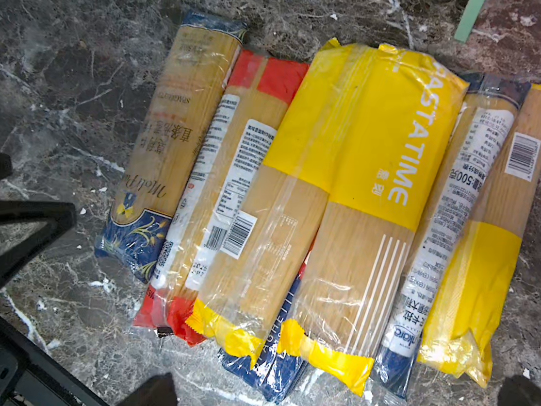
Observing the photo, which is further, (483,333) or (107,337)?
(107,337)

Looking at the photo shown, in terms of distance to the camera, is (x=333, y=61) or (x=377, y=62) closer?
(x=377, y=62)

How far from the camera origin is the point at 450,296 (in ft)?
0.81

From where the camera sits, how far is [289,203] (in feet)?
0.98

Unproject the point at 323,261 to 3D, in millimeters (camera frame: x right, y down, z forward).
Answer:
(45, 45, 262)

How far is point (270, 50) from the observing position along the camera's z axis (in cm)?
38.2

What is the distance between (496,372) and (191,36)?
1.430ft

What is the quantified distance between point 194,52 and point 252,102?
89mm

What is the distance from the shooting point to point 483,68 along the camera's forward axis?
30.7cm

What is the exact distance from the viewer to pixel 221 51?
36.5 centimetres

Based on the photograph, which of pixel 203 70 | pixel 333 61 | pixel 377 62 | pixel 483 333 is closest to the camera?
pixel 483 333

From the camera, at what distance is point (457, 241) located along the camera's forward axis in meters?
0.25

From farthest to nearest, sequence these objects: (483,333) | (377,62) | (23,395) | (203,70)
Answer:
1. (23,395)
2. (203,70)
3. (377,62)
4. (483,333)

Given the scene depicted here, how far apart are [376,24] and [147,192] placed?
293 millimetres

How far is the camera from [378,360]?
0.25 metres

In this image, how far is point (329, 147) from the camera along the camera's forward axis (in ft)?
0.97

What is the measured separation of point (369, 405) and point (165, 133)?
1.024 ft

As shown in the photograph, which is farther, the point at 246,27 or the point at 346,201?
the point at 246,27

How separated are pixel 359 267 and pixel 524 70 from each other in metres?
0.26

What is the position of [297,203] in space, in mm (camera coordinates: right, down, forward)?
(27, 1, 295)

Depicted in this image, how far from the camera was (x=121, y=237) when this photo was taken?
1.120ft

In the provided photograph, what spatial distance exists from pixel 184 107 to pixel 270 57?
3.91 inches

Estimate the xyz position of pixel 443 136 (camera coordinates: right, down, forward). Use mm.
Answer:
(147, -52, 254)
